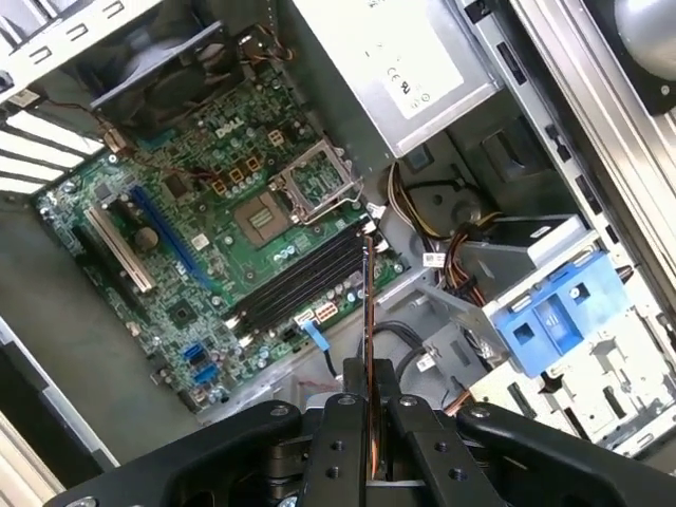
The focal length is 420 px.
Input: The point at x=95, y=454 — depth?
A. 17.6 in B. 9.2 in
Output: B
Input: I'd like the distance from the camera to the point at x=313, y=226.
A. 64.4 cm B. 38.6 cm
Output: B
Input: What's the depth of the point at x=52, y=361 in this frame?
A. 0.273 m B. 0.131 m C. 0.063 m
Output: A
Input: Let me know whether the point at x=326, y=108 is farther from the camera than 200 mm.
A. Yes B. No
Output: A
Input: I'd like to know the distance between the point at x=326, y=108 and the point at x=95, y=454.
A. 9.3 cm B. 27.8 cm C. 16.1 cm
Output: B
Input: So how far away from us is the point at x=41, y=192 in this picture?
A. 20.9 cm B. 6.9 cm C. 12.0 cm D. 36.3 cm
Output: D
